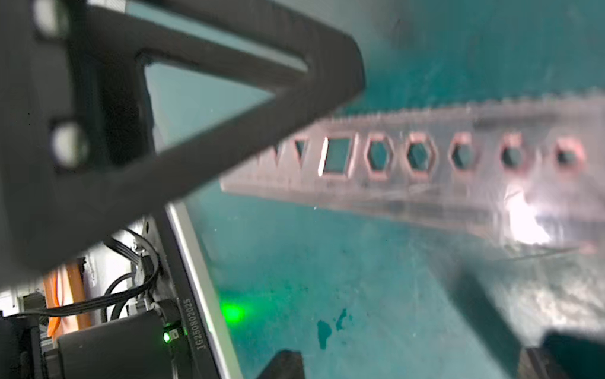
the stencil ruler @ <467, 173> depth from viewpoint (centimetres): 10.6
depth reading for the point at <549, 347> (centimetres): 9.0
the point at <604, 300> depth estimate (centimetres): 7.9
the point at <496, 105> depth estimate (centimetres): 9.6
Euclidean the point at <496, 105>–the stencil ruler @ <467, 173> (centimetres): 2.0
